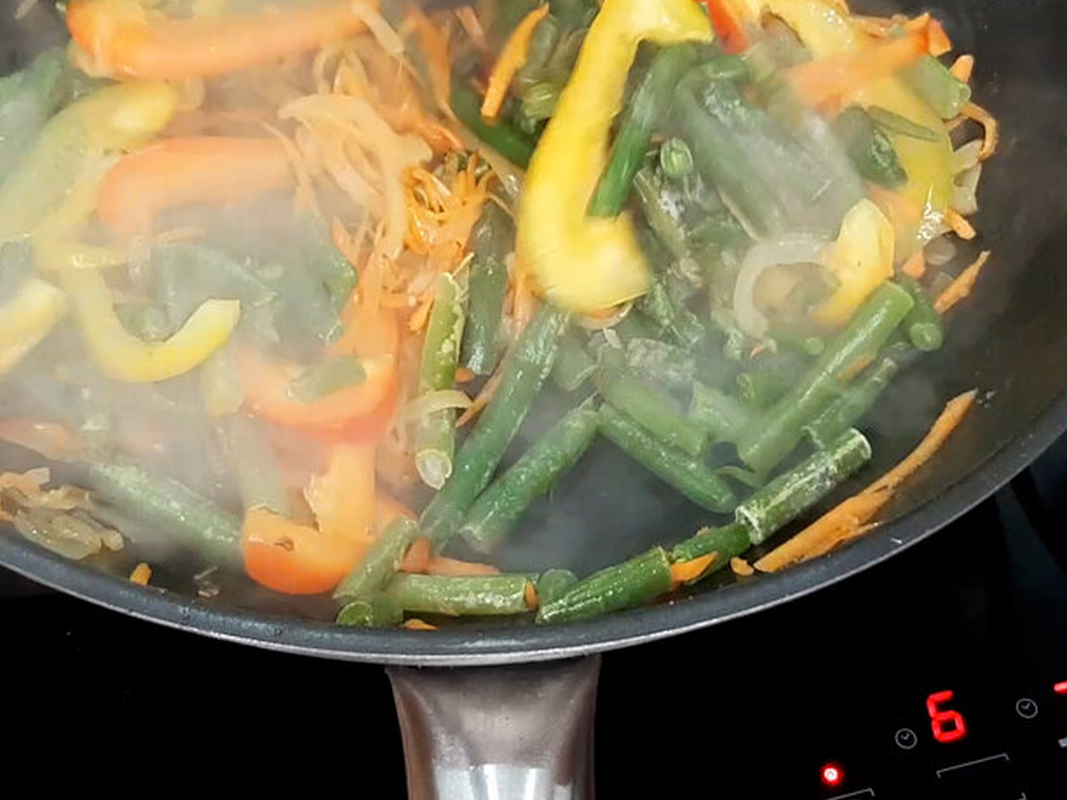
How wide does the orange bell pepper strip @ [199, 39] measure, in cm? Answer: 1.2 cm.
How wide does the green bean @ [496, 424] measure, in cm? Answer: 0.8 cm.
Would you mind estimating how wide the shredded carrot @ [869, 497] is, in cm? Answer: 0.5 cm.
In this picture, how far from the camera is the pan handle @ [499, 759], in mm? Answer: 333 mm.
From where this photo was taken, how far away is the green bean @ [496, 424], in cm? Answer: 42.7 cm.
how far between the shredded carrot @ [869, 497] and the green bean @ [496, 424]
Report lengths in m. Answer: 0.077 m.
